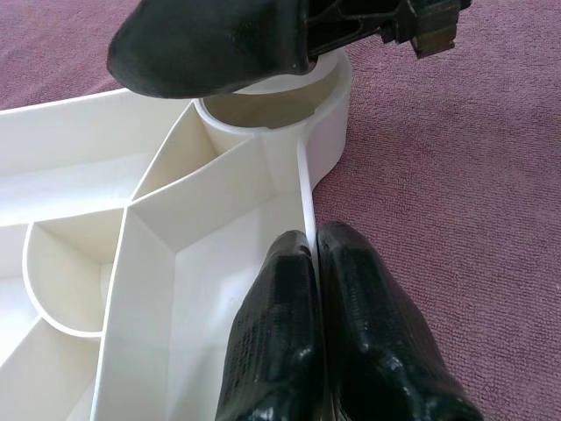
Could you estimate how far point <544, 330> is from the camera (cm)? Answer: approximately 10.5 cm
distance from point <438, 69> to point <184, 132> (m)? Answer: approximately 0.125 m
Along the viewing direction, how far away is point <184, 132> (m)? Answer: approximately 0.147 m
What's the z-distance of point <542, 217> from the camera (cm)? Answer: approximately 12.3 cm
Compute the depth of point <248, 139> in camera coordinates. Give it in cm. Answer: approximately 12.8 cm
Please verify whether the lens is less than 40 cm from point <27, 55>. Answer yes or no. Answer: yes
